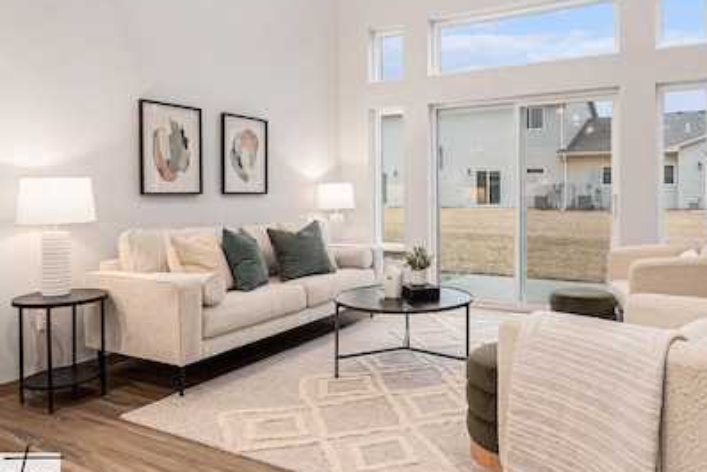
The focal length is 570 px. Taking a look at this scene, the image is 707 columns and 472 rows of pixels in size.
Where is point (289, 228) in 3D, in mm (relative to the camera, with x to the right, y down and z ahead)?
(-526, -74, 4948)

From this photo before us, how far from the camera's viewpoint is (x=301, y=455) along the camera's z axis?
8.64ft

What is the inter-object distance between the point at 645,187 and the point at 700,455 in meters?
3.84

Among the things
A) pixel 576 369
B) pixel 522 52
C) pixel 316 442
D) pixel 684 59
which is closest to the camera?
pixel 576 369

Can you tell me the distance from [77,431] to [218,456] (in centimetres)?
82

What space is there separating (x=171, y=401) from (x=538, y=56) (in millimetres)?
4203

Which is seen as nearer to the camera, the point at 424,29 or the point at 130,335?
the point at 130,335

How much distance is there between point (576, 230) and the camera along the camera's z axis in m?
5.13

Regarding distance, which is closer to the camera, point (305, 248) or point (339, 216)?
point (305, 248)

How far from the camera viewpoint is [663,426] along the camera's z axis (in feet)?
4.52

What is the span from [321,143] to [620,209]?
10.0 feet

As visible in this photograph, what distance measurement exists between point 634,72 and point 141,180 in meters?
4.08

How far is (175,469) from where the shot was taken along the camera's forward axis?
258cm

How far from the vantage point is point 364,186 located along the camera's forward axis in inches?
244

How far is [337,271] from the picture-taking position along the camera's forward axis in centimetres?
489

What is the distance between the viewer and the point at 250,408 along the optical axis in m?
3.19

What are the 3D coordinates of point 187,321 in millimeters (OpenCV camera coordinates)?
(-915, 469, 3379)

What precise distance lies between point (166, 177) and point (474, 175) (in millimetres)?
2886

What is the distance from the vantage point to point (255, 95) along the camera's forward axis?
5.24 m

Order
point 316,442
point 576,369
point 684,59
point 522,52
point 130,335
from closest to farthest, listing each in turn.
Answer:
point 576,369
point 316,442
point 130,335
point 684,59
point 522,52

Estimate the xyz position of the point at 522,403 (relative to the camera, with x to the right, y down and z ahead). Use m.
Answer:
(0.52, 0.51, 1.73)

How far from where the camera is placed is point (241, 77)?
200 inches
